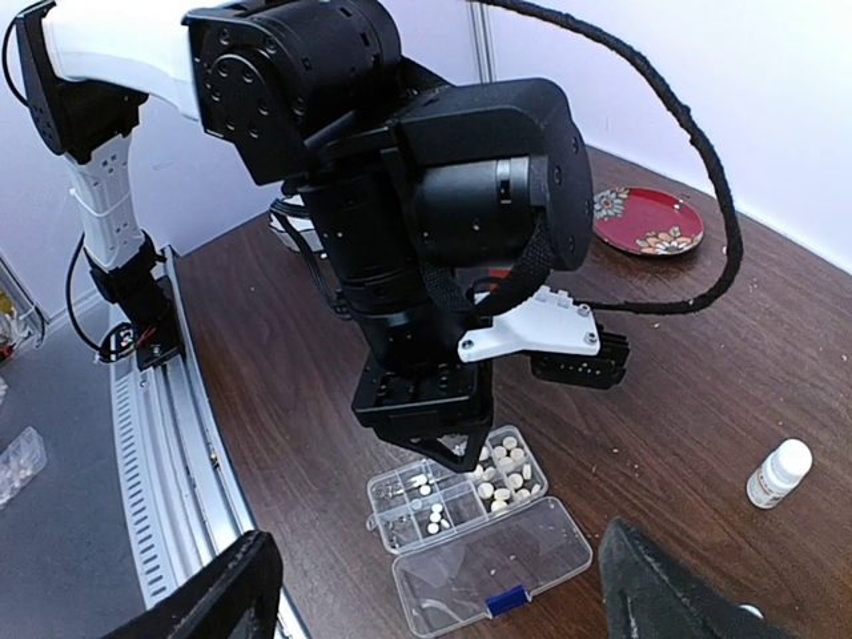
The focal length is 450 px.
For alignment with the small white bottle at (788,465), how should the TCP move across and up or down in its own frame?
right: 9.6 inches, down: 4.0 inches
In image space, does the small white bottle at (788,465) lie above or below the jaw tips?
above
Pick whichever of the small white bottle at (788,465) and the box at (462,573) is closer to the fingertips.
the box
